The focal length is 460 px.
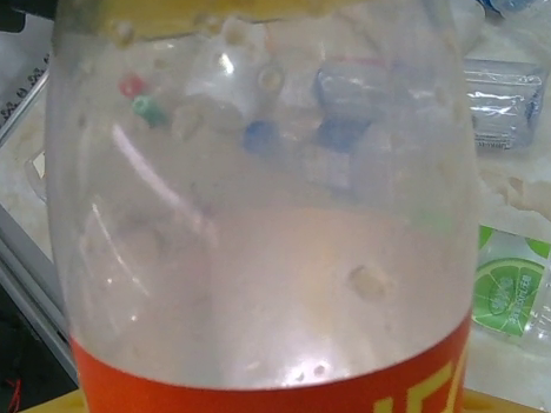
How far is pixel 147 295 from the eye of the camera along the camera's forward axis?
0.06m

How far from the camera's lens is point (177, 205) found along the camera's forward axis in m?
0.06

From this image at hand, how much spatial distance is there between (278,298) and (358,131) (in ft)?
0.08

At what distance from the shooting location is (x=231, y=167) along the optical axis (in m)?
0.06

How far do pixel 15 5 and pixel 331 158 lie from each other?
0.07m

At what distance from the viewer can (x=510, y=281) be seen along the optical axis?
25.1 cm

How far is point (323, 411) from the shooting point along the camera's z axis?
0.05m

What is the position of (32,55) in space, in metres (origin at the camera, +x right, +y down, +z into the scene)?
(-0.329, -0.204, 0.627)

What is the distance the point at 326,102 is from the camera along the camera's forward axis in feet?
0.21

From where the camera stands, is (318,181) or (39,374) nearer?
(318,181)

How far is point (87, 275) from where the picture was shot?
0.06 m

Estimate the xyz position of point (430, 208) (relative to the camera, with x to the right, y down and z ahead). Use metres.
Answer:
(0.022, 0.000, 0.065)

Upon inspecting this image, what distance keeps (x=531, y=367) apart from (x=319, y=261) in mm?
284

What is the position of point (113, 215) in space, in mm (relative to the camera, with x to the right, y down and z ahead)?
(-22, 1, 63)

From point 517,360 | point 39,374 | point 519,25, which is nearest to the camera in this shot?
point 517,360

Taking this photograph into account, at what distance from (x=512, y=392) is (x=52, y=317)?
0.40 meters

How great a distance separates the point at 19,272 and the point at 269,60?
50.2 cm

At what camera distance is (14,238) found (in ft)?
1.63

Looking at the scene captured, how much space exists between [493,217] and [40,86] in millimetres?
550

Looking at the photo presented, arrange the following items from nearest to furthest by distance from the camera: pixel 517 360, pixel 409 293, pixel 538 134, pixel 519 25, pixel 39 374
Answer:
pixel 409 293 < pixel 517 360 < pixel 538 134 < pixel 519 25 < pixel 39 374

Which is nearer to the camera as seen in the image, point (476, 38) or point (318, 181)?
point (318, 181)

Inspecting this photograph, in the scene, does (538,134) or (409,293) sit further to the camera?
(538,134)

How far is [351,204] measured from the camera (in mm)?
61
